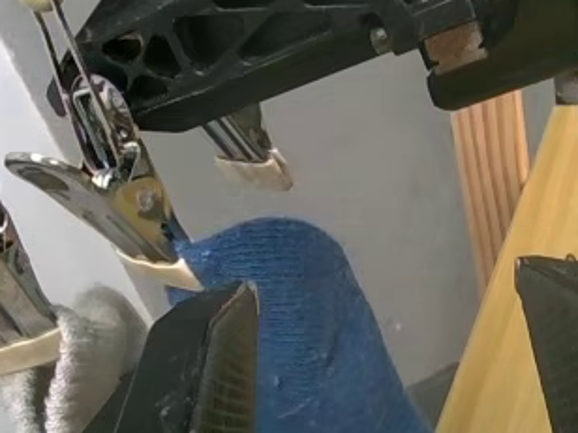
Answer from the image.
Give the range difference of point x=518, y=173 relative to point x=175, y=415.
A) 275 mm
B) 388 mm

B

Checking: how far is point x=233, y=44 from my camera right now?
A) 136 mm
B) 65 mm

A

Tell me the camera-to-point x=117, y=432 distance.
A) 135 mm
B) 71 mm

B

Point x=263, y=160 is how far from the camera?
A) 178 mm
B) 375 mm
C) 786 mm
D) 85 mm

A

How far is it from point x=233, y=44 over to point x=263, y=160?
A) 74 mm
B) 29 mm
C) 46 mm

C

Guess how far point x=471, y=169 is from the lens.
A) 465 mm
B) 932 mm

A

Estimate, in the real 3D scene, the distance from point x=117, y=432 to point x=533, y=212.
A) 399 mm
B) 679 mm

A

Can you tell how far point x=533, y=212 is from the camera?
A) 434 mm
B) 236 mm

A

